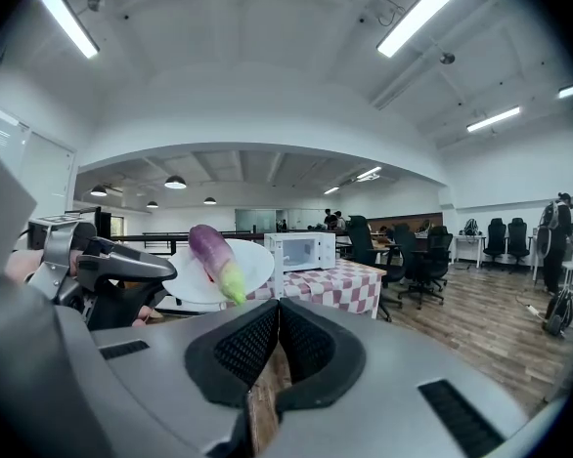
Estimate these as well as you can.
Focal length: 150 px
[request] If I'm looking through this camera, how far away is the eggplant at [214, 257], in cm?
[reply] Its depth is about 15.8 cm.
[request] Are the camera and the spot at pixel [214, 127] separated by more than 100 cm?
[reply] Yes
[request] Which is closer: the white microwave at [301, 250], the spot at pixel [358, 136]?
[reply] Going with the white microwave at [301, 250].
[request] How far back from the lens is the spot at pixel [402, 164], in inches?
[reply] Roughly 92.8 in from the viewpoint.
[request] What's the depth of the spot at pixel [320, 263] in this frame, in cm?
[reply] Approximately 100.2 cm.
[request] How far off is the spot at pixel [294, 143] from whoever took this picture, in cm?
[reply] It's roughly 184.1 cm from the lens.
